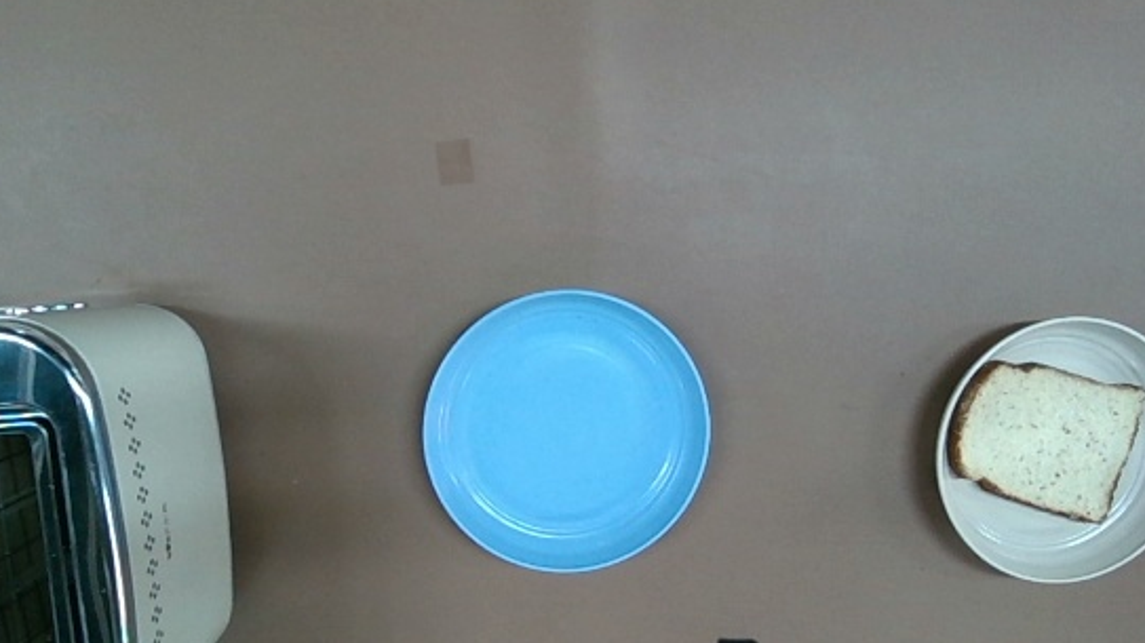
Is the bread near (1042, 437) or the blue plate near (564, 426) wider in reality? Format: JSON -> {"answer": "blue plate"}
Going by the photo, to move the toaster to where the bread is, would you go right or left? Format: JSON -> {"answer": "right"}
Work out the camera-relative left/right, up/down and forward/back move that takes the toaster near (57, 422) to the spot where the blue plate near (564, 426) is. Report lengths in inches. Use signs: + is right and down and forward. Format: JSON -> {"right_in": 9.8, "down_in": 0.8, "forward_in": 7.6}
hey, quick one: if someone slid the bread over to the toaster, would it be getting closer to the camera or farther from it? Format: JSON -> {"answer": "closer"}
